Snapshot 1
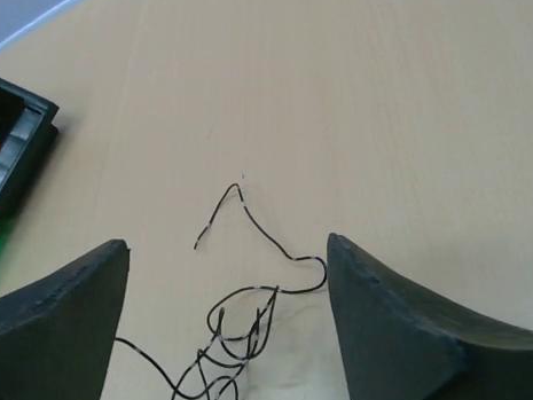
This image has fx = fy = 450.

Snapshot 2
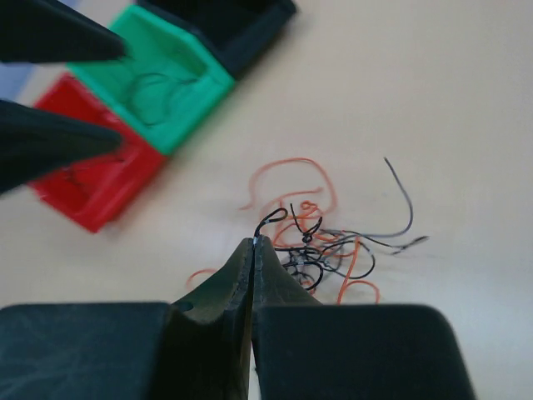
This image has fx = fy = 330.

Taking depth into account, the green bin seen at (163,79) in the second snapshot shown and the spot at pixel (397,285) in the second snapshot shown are 403mm apart.
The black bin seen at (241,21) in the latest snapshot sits 459mm from the camera.
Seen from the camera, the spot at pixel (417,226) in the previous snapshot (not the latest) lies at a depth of 227mm.
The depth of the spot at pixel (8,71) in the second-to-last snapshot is 602mm.
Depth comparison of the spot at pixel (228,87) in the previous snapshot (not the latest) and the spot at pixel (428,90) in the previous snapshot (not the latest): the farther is the spot at pixel (228,87) in the previous snapshot (not the latest).
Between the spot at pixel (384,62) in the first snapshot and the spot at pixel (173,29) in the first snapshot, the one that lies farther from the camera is the spot at pixel (173,29) in the first snapshot.
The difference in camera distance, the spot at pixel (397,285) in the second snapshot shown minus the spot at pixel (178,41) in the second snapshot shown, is -111mm.
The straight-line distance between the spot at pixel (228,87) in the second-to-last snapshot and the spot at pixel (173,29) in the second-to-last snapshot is 131mm.
